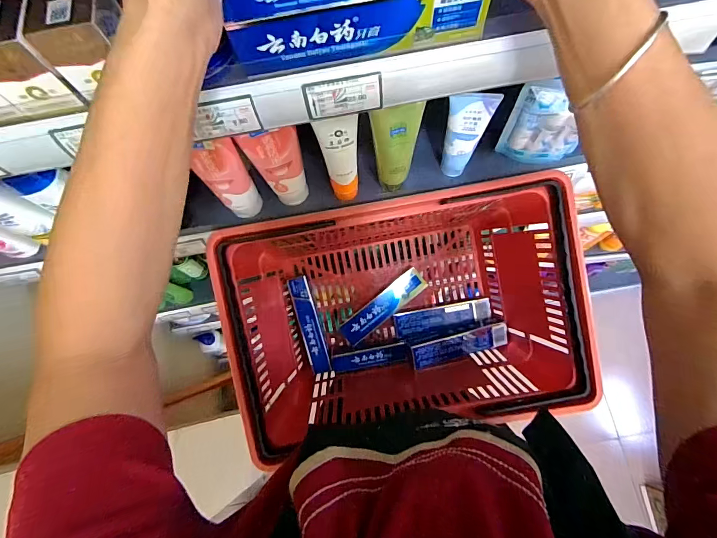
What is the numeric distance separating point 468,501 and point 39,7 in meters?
0.409

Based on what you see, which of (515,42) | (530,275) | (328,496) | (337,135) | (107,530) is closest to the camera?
(107,530)

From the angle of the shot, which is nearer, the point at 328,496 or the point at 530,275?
the point at 328,496

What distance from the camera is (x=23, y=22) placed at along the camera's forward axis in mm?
239

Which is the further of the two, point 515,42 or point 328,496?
point 515,42

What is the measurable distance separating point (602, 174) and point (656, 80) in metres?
0.061

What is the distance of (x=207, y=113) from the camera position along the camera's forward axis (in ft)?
0.972

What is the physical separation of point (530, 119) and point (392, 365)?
1.485 ft

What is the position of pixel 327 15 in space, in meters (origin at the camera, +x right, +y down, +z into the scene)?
(-0.021, -0.171, 0.251)

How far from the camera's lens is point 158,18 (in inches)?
7.51

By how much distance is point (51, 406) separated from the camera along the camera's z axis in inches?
9.17

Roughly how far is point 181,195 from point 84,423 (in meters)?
0.149

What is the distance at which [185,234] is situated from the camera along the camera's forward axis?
499 millimetres

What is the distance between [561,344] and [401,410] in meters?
0.255

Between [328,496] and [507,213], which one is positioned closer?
[328,496]

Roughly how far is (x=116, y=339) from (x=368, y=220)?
0.330 metres

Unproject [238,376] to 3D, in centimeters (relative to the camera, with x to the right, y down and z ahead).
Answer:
(-15.3, 13.7, 47.9)

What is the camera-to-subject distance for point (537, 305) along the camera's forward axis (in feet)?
1.894

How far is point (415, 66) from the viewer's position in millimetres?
294

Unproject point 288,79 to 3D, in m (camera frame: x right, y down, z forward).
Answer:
(-0.054, -0.146, 0.287)

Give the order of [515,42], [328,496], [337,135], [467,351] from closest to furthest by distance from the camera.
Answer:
1. [328,496]
2. [515,42]
3. [337,135]
4. [467,351]

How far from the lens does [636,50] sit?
205 mm

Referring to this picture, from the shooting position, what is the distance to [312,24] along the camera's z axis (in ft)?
0.835
